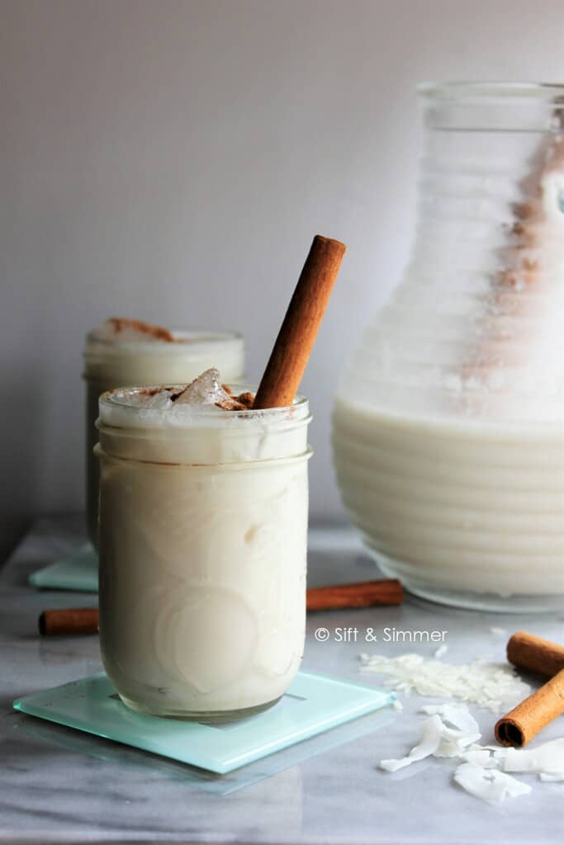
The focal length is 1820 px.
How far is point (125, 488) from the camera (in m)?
0.621
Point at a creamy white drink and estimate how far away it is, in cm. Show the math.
Position in the image: (202, 549)
Opposite edges: (205, 374), (205, 715)
Size in the image = 715 − 374 = 341 px
Real size ≈ 11.6 cm
Distance = focal length × real size ÷ size in the image = 1820 × 11.6 ÷ 341 = 61.9 cm
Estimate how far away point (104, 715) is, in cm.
63.1
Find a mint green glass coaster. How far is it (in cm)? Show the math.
Position in the image: (206, 739)
Opposite edges: (16, 709), (392, 699)
Size in the image = √((392 − 16)² + (709 − 699)²) = 376 px
Real size ≈ 12.9 cm
Distance = focal length × real size ÷ size in the image = 1820 × 12.9 ÷ 376 = 62.4 cm
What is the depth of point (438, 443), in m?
0.753
